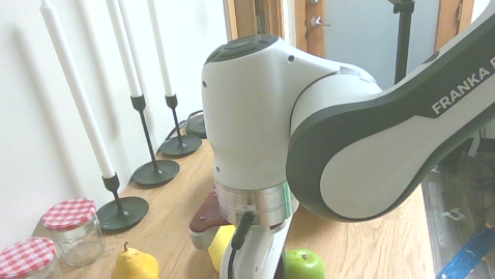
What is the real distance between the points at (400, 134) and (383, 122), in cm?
1.5
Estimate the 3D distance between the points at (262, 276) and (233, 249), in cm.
5.7
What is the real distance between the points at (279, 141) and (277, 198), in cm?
6.0
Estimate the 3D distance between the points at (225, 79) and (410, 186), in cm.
17.3
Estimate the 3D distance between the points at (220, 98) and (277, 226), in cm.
15.6
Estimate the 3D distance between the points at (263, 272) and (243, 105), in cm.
17.0
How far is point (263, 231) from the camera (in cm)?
41.4
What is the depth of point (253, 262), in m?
0.38
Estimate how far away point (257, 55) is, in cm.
34.4
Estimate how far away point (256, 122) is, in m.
0.36
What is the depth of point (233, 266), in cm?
36.5
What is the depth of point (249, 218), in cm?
40.6
